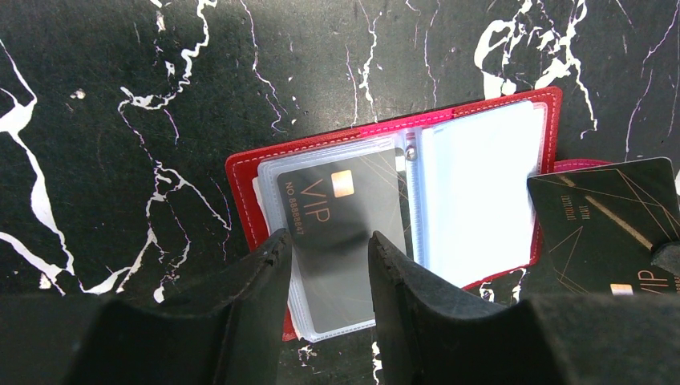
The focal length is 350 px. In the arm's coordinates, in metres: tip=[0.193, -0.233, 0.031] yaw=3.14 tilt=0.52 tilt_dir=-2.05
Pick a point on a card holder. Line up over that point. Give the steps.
Card holder: pixel (471, 147)
Where the gripper would land: (326, 233)
Gap right in the picture: about 0.070 m
Gap up in the picture: about 0.032 m
Picture right, in the arm's axes = (cos(yaw), sin(yaw)) = (cos(3.14), sin(3.14)) = (-1.000, 0.002)
Picture up, in the arm's axes = (-sin(yaw), cos(yaw)) = (-0.002, -1.000)
Move = gap right * picture right + gap up * picture up = 0.070 * (-1.000, 0.002) + 0.032 * (-0.002, -1.000) = (-0.070, -0.032) m
New position = tip + move = (0.193, -0.233) + (-0.070, -0.032) = (0.123, -0.265) m
Length of the move = sqrt((-0.070)^2 + (-0.032)^2) = 0.077 m
Already lined up (within 0.02 m)? 0.077 >= 0.02, so no
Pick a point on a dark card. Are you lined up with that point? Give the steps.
Dark card: pixel (608, 212)
Where the gripper would land: (326, 233)
Gap right in the picture: about 0.132 m
Gap up in the picture: about 0.004 m
Picture right, in the arm's axes = (cos(yaw), sin(yaw)) = (cos(3.14), sin(3.14)) = (-1.000, 0.002)
Picture up, in the arm's axes = (-sin(yaw), cos(yaw)) = (-0.002, -1.000)
Move = gap right * picture right + gap up * picture up = 0.132 * (-1.000, 0.002) + 0.004 * (-0.002, -1.000) = (-0.132, -0.004) m
New position = tip + move = (0.193, -0.233) + (-0.132, -0.004) = (0.061, -0.237) m
Length of the move = sqrt((-0.132)^2 + (-0.004)^2) = 0.132 m
Lined up (within 0.02 m)? 0.132 >= 0.02, so no
